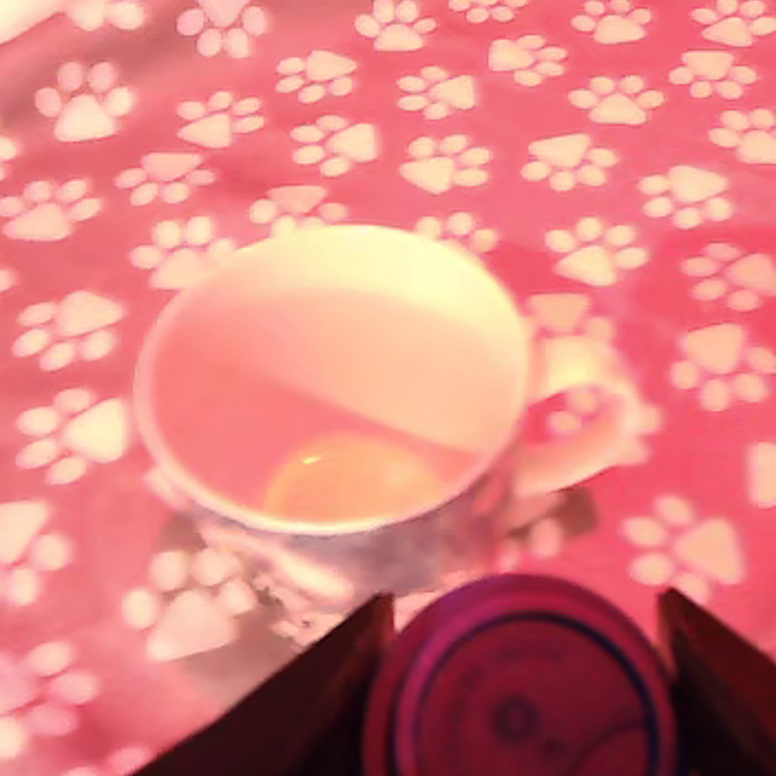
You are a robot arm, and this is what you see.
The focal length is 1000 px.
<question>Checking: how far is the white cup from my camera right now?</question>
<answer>About 0.274 metres</answer>
